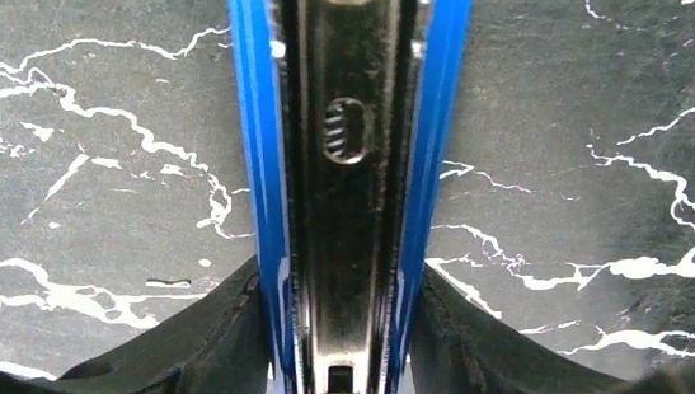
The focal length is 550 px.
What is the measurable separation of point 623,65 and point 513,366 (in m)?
0.070

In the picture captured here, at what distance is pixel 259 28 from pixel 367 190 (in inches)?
1.14

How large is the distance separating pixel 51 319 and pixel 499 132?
142 millimetres

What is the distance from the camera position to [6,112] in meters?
0.118

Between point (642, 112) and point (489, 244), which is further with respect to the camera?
point (489, 244)

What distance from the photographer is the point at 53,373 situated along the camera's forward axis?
186mm

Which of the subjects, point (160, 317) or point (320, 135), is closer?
point (320, 135)

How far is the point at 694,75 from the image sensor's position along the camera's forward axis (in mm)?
112

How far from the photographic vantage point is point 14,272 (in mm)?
152

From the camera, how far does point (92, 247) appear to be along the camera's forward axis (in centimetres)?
14.6

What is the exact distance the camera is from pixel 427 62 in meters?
0.074

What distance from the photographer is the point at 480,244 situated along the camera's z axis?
5.65 inches

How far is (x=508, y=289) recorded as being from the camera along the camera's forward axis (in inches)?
6.11

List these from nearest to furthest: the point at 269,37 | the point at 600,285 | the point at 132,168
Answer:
the point at 269,37 → the point at 132,168 → the point at 600,285

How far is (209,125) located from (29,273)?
0.076 meters

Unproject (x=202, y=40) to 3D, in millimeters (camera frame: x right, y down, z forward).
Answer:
(-28, -31, 107)

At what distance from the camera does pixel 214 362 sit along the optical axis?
7.7cm

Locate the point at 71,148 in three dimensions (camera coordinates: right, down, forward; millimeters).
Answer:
(-63, -11, 125)

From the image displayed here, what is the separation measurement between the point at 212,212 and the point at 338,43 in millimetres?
78

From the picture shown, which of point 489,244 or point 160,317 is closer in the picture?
point 489,244

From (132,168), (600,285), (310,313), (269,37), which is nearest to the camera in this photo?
(269,37)

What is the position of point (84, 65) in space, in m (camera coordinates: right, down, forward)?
(-0.054, -0.027, 0.111)

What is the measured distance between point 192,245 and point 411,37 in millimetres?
95
